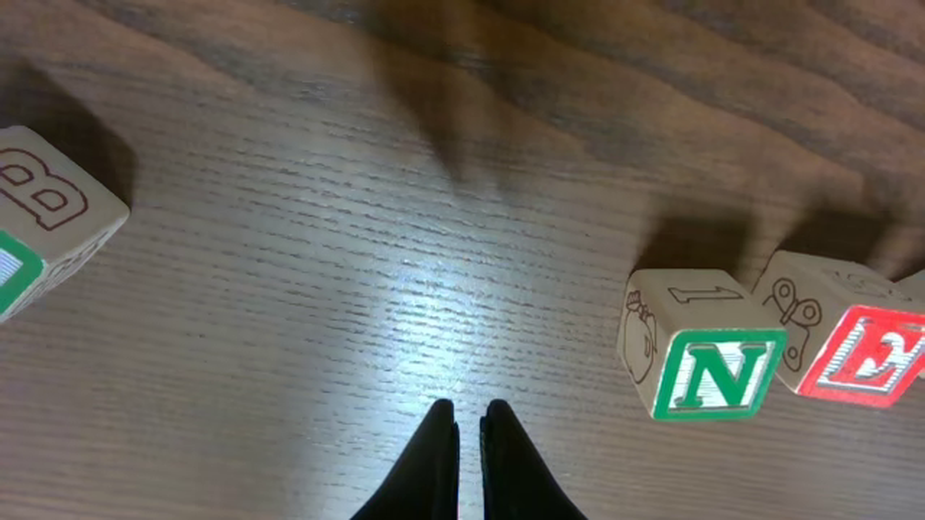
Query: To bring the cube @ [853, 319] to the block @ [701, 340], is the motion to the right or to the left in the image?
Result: Left.
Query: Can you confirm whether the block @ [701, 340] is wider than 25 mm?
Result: Yep.
